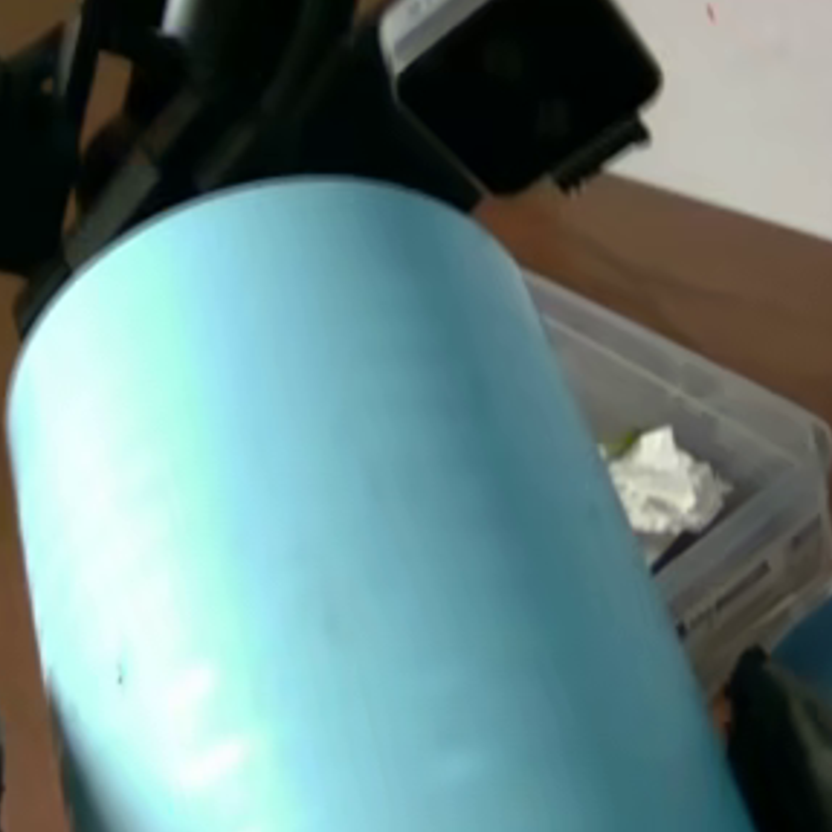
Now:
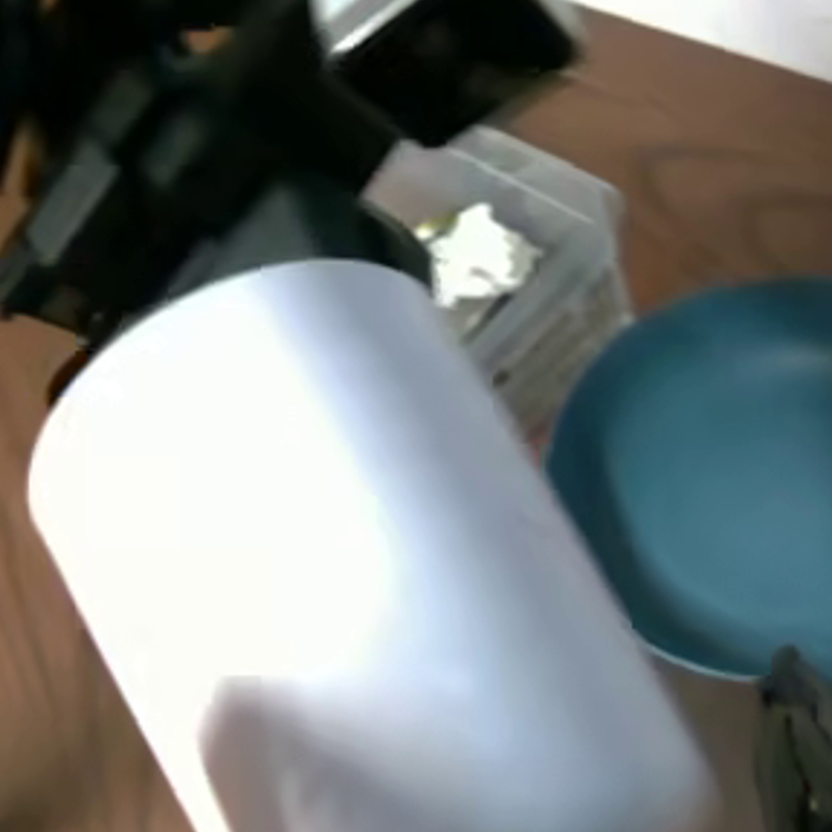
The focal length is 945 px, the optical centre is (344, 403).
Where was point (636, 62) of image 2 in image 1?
out of view
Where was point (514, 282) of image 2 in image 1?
[699, 519]
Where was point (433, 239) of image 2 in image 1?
[611, 460]
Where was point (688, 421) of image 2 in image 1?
out of view
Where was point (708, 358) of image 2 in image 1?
out of view
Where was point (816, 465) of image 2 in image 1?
out of view
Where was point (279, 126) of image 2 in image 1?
moved
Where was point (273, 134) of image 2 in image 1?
moved
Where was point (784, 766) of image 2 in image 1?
on the gripper
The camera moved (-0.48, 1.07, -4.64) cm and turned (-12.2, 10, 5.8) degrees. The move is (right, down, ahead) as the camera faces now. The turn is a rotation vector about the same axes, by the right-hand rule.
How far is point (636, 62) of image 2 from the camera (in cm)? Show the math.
In image 1: out of view, so can't triangulate
Estimated depth ~ 65.7 cm
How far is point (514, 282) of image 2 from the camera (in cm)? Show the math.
In image 1: (699, 519)
Lens distortion: small
Corrected for the turn = (699, 519) rotated by (12.2, -10, -5.8) degrees = (520, 289)
Shift in y = 289 - 282 = 7 px, too small to triangulate
Estimated depth ~ 52.7 cm
